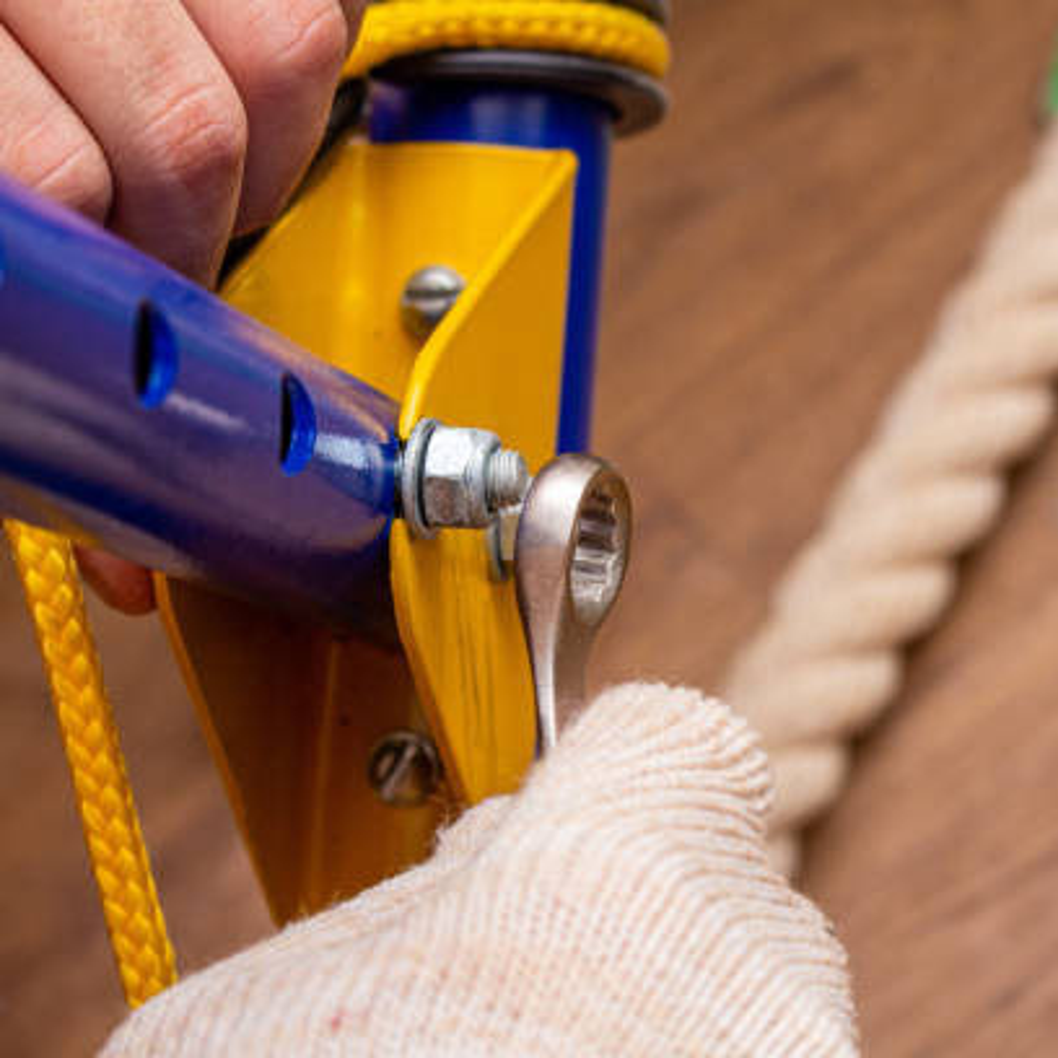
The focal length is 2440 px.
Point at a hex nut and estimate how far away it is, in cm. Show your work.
Location: (457, 478)
Opposite edges: (452, 525), (462, 429)
Apparent size = sqrt((462 - 452)**2 + (525 - 429)**2) = 97 px
Actual size ~ 1.4 cm
Distance from the camera = focal length * actual size / apparent size = 2440 * 1.4 / 97 = 35.2 cm
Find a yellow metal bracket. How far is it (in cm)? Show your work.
Location: (442, 584)
Opposite edges: (317, 903), (457, 149)
Apparent size = sqrt((457 - 317)**2 + (903 - 149)**2) = 767 px
Actual size ~ 12.1 cm
Distance from the camera = focal length * actual size / apparent size = 2440 * 12.1 / 767 = 38.5 cm
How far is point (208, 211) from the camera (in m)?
0.352
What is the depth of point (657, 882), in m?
0.310
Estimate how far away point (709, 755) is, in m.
0.331
